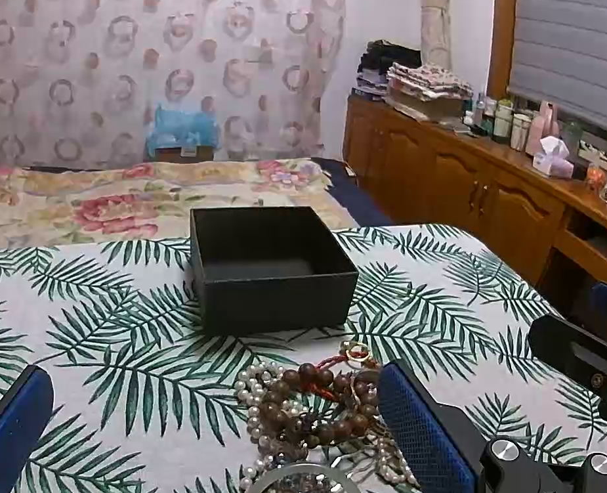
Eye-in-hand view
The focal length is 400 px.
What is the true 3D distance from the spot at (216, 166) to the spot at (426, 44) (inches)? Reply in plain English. The real-world distance between the spot at (216, 166) and the spot at (426, 44) is approximately 55.8in.
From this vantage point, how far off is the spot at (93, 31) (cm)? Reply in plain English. From the lens, the spot at (93, 31) is about 162.4cm away.
